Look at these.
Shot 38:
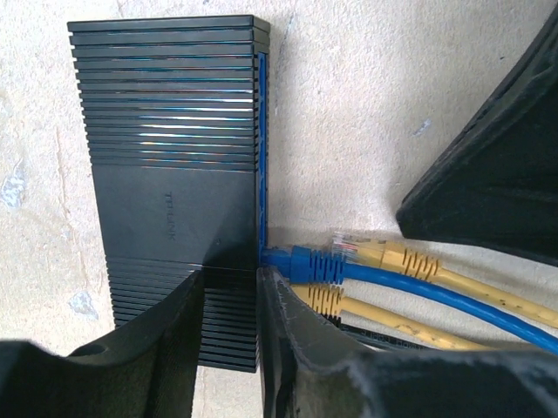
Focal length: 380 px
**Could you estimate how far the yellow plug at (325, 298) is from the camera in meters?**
0.155 metres

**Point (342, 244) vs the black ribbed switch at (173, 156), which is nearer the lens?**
The black ribbed switch at (173, 156)

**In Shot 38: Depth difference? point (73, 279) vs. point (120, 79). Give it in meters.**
0.067 metres

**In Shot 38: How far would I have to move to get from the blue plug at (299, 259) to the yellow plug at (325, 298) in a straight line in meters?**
0.020 metres

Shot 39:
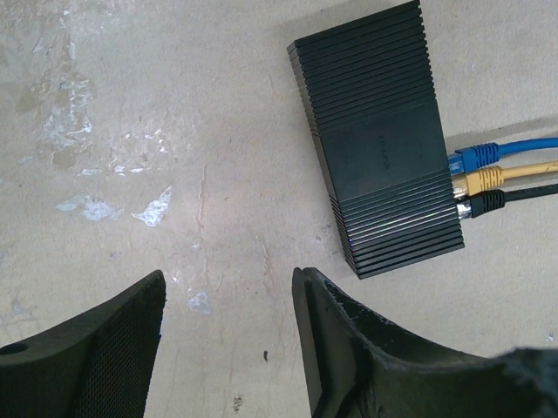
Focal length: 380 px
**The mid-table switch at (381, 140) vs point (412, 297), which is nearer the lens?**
The mid-table switch at (381, 140)

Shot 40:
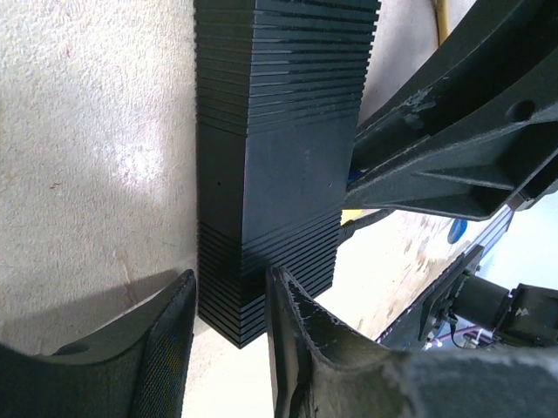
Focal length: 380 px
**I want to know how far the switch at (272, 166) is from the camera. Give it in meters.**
0.131 metres

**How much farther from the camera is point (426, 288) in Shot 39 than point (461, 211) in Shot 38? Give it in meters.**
0.138 metres

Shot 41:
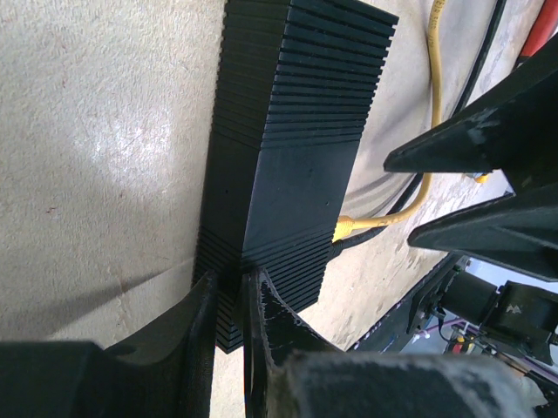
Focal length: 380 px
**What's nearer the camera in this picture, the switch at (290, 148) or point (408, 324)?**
The switch at (290, 148)

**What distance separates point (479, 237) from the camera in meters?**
0.192 metres

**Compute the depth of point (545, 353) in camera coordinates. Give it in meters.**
0.454 metres

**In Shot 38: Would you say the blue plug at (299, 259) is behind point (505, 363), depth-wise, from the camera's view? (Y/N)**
Y

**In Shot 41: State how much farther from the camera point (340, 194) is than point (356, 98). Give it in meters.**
0.023 metres

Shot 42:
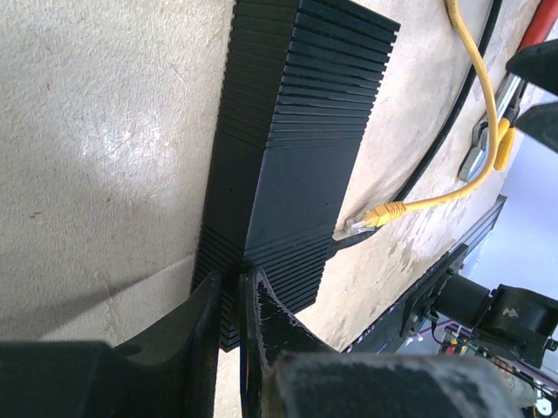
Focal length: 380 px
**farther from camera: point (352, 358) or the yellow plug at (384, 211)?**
The yellow plug at (384, 211)

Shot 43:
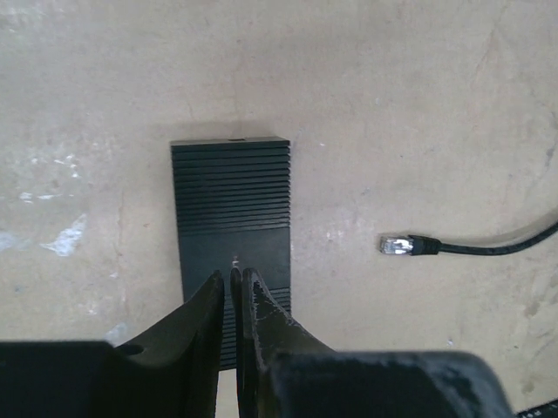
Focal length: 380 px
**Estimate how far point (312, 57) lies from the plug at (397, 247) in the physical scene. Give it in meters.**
0.143 metres

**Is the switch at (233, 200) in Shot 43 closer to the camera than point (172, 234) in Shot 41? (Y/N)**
N

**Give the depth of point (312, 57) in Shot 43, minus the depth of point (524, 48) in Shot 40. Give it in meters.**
0.064 metres

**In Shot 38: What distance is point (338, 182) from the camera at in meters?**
0.155 metres

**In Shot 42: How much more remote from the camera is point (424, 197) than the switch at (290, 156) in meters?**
0.233 metres

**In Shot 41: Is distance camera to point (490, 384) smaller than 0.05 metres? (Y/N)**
Y

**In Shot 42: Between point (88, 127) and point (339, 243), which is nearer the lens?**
Point (88, 127)

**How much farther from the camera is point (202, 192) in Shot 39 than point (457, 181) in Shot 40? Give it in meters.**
0.040 metres

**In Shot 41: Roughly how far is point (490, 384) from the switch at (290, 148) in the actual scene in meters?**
0.109 metres

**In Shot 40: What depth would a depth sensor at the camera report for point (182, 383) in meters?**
0.115 metres

